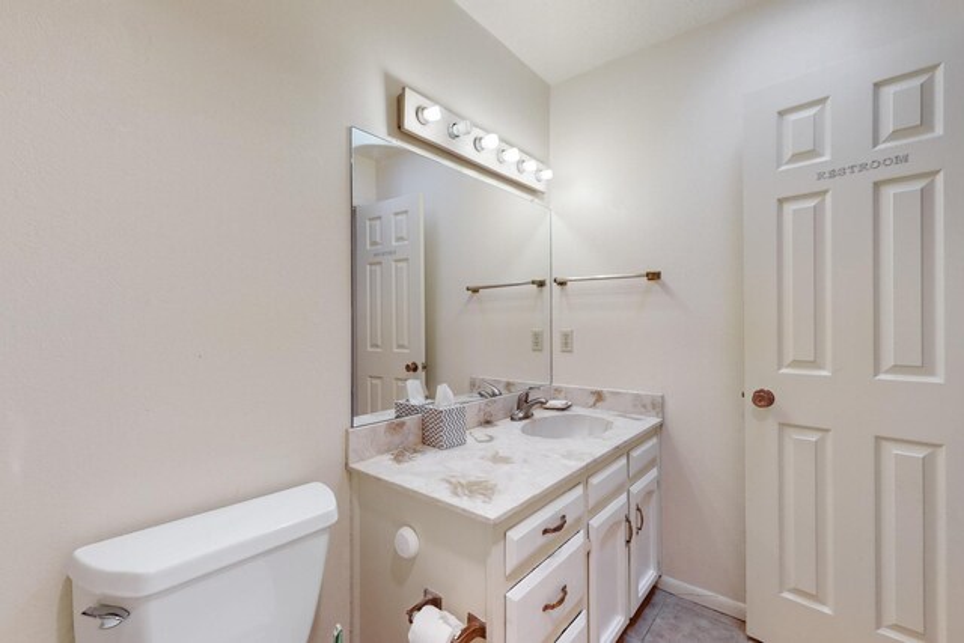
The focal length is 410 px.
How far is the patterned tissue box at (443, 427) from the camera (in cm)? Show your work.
Edges: (443, 406), (443, 450)
Actual span ≈ 14.6 cm
Span in pixels = 450 - 406 = 44 px
Depth = focal length · actual span / span in pixels = 410 · 14.6 / 44 = 136.0 cm
